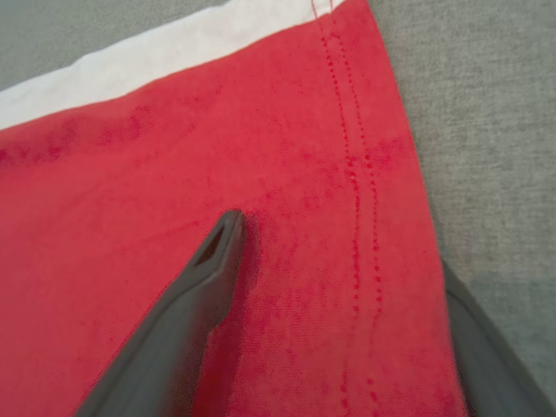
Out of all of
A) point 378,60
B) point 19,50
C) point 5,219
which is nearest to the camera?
point 378,60

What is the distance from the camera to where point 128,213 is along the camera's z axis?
0.12 meters

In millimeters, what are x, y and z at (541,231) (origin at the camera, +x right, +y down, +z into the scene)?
(61, 5, 77)

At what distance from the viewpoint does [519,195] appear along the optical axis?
8.1 cm

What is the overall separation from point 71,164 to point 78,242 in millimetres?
36

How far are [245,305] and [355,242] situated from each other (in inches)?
1.40

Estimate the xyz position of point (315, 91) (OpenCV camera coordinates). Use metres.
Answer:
(0.012, -0.037, 0.109)

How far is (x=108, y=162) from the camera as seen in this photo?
0.14 meters

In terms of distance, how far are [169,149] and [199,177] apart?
19 mm

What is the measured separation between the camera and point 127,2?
0.17 m

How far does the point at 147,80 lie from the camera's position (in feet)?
0.46

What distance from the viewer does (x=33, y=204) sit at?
146 mm

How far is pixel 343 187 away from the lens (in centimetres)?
9.9

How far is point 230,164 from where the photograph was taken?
0.378ft

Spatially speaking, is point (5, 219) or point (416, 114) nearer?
point (416, 114)

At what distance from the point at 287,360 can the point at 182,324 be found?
0.03 m

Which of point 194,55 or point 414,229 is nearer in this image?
point 414,229
